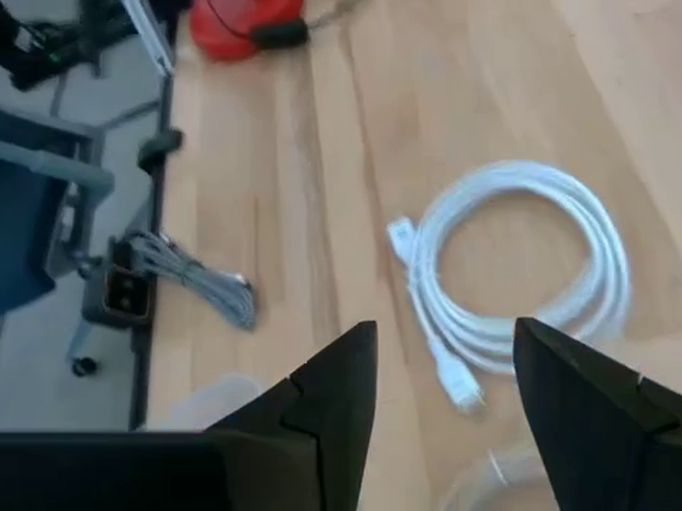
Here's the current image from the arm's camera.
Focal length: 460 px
The gap between the jaw tips and the coil seen at (529, 270) is about twenty-two centimetres.
